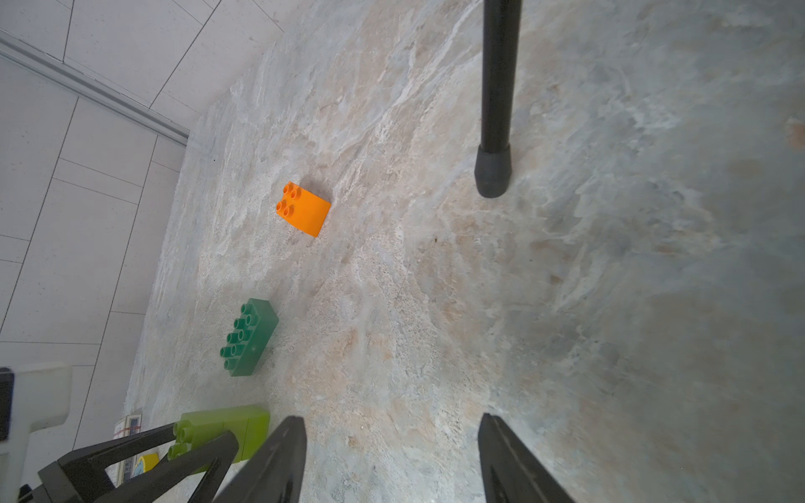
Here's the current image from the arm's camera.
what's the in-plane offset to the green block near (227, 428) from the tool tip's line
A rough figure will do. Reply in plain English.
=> It needs 0.13 m left and 0.12 m down.
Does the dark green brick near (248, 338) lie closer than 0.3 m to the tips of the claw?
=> yep
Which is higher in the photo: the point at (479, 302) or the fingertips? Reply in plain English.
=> The point at (479, 302) is higher in the photo.
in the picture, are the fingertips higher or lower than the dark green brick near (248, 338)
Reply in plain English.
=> The fingertips are lower in the picture.
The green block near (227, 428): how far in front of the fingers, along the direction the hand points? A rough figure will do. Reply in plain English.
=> 0.08 m along the approach axis.
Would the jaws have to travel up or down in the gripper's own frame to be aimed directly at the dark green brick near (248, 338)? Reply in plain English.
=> It's down.
